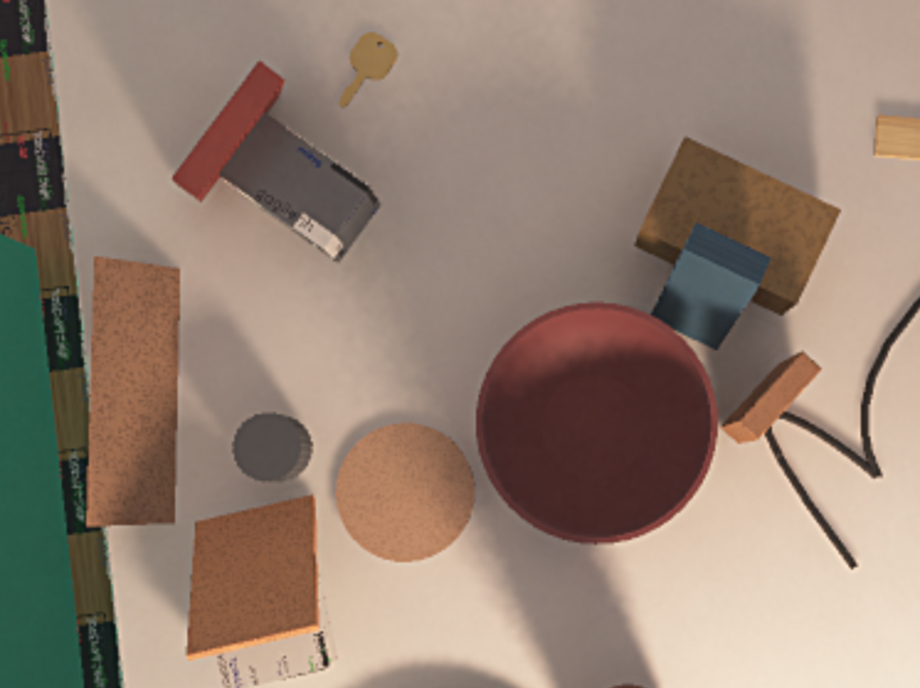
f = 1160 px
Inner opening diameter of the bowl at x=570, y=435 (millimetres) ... 131
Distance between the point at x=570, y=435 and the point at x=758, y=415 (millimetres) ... 126
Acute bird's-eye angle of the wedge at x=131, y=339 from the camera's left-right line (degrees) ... 90
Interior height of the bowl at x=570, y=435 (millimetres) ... 57
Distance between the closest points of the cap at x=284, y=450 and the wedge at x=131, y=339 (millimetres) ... 44
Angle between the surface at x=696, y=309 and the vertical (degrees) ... 22
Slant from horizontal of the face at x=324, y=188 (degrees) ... 0
